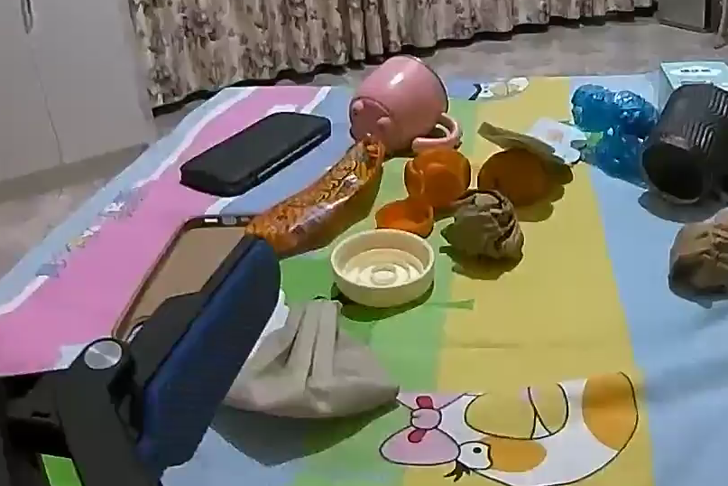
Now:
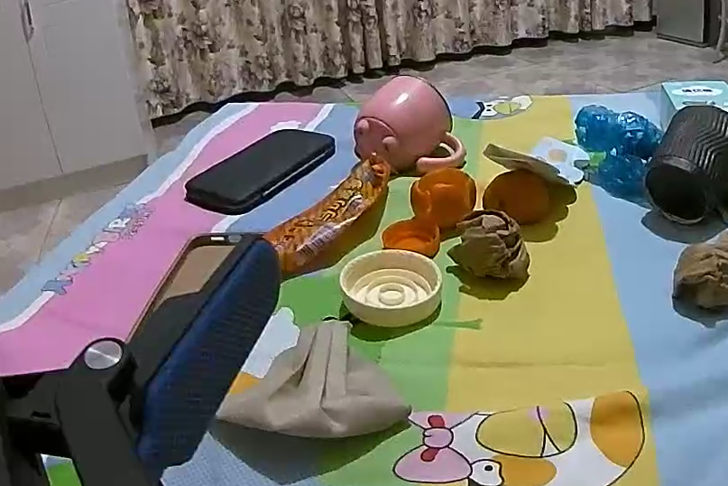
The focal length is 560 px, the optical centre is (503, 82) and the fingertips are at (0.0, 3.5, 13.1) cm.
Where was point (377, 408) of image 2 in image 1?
[364, 388]
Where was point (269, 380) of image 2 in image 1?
[256, 359]
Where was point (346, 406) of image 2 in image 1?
[333, 386]
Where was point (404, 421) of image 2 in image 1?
[392, 401]
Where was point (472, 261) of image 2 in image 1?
[465, 241]
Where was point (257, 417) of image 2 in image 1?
[243, 397]
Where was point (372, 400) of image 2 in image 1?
[359, 380]
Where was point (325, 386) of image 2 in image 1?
[312, 365]
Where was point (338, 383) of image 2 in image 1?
[325, 362]
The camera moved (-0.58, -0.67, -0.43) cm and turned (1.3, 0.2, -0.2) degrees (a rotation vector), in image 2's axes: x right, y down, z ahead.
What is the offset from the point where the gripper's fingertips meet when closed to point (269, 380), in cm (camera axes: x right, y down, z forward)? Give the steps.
In image 1: (256, 359)
Lens distortion: too large to triangulate
Estimated depth: about 20.8 cm
Right of the camera: about -10.5 cm
Down from the camera: about 13.3 cm
Offset = (right, down, depth) - fingertips = (-10.5, 13.3, 20.8) - (0.0, 3.5, 13.1) = (-10.5, 9.8, 7.7) cm
Between the fingers? no
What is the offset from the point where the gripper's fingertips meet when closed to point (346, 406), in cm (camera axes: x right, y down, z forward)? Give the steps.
In image 1: (333, 386)
Lens distortion: too large to triangulate
Estimated depth: about 19.8 cm
Right of the camera: about -6.5 cm
Down from the camera: about 13.5 cm
Offset = (right, down, depth) - fingertips = (-6.5, 13.5, 19.8) - (0.0, 3.5, 13.1) = (-6.5, 10.0, 6.7) cm
Between the fingers? no
